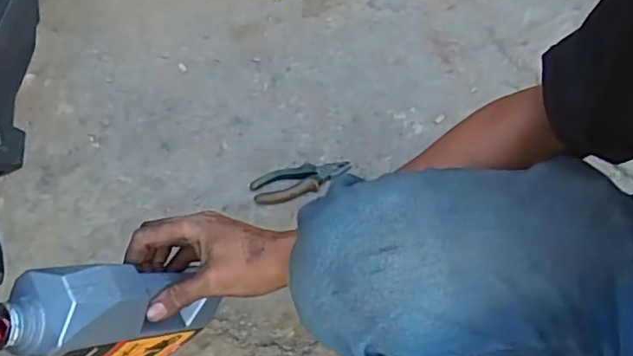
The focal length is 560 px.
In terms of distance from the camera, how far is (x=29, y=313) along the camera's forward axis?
1.276 ft

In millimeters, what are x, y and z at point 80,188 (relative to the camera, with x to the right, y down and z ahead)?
(-378, 17, 885)

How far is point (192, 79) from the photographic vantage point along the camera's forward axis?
1.03 meters

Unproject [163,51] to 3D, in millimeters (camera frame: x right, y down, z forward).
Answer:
(-293, -241, 1065)

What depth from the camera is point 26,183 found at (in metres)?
0.89

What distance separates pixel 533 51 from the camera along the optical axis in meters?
0.99

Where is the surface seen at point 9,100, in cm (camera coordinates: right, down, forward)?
(-30.4, -7.7, 54.8)

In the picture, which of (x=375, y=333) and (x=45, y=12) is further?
(x=45, y=12)

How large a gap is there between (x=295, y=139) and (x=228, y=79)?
202 mm

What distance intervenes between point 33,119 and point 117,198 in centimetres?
26.1

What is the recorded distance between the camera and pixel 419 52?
1027 mm

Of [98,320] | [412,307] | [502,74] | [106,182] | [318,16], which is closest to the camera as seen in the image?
[412,307]

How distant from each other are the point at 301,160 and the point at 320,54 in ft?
0.79

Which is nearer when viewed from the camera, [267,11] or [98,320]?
[98,320]

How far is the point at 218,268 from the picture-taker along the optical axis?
1.521 feet

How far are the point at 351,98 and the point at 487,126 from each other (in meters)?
0.48

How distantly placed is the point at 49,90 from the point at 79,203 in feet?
0.90

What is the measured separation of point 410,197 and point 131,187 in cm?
67.0

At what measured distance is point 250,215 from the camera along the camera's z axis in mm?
851

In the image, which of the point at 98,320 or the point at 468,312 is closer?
the point at 468,312

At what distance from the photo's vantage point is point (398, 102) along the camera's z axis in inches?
37.66

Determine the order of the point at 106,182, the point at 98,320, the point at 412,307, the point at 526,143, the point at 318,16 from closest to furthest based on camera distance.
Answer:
the point at 412,307
the point at 98,320
the point at 526,143
the point at 106,182
the point at 318,16

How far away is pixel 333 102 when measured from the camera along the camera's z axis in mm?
961
